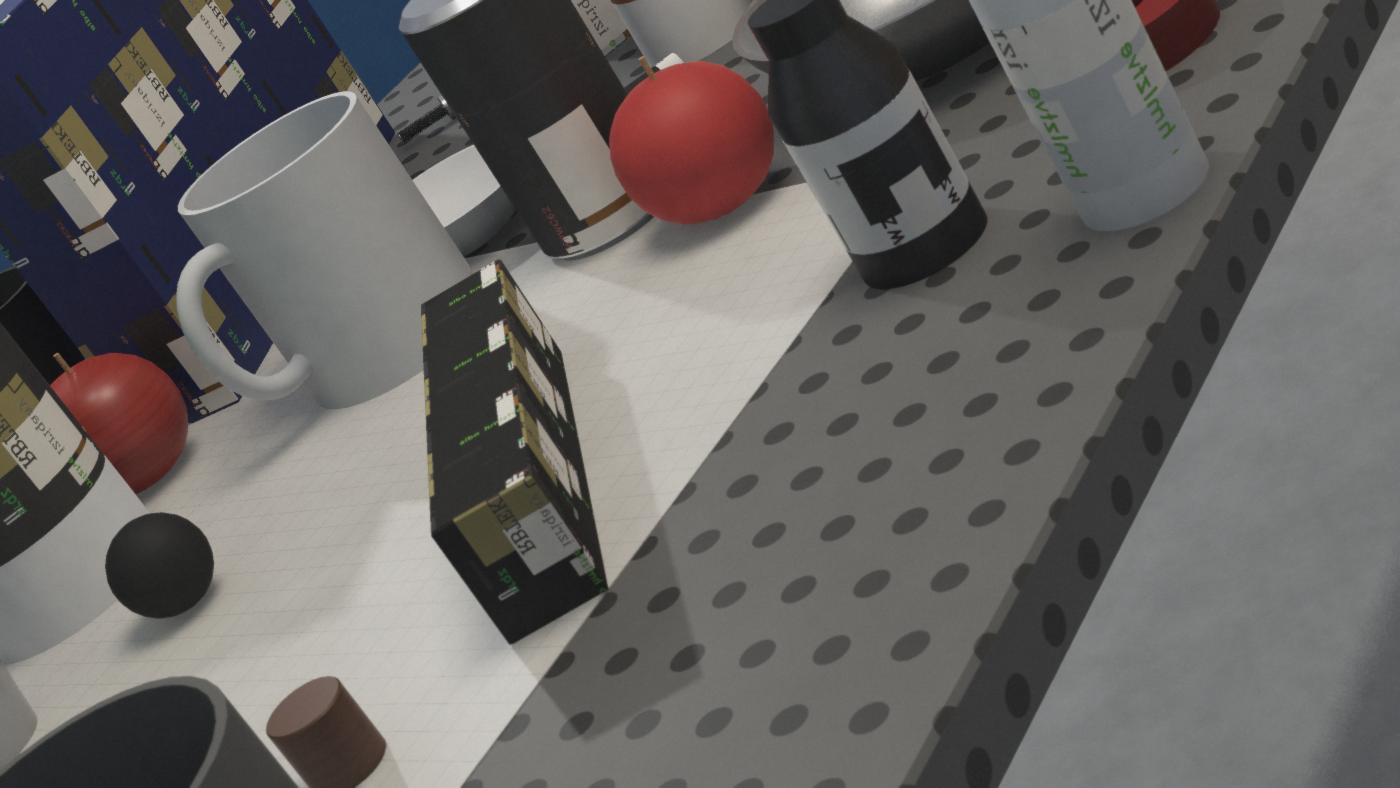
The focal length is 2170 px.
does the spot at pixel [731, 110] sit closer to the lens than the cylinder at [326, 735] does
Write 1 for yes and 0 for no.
0

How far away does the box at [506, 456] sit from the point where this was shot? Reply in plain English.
I'd say 664 mm.

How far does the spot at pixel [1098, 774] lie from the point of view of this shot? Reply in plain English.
1482 mm.

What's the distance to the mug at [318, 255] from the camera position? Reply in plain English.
873 mm from the camera.

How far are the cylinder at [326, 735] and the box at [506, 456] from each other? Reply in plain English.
Around 100 mm.

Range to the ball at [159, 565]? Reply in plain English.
796 mm or so.

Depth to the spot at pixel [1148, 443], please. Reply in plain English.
612 mm, roughly.

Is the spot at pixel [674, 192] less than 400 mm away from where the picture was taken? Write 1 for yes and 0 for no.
0

